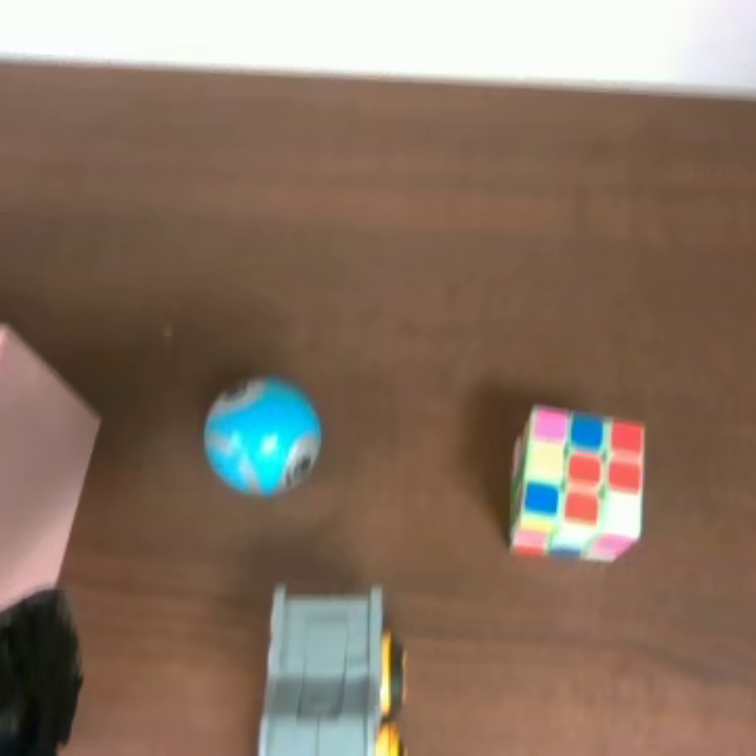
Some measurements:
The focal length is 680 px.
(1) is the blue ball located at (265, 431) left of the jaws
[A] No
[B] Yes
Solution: [B]
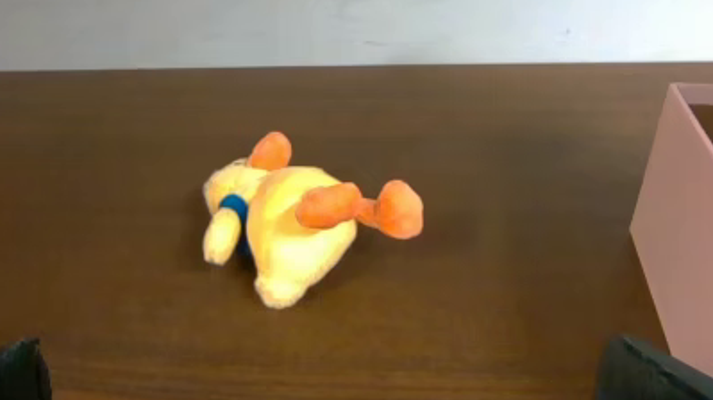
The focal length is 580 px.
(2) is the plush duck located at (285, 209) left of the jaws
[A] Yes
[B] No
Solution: [A]
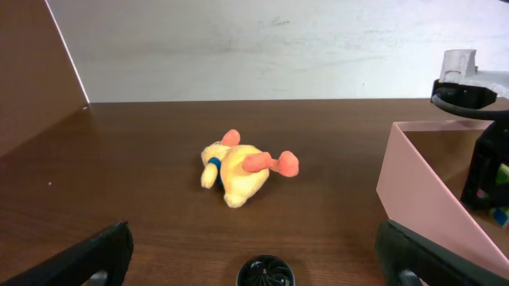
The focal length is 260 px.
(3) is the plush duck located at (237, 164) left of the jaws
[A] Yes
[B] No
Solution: [A]
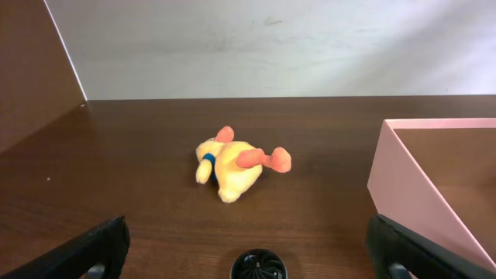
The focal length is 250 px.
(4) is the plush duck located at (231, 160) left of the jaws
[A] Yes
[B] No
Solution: [A]
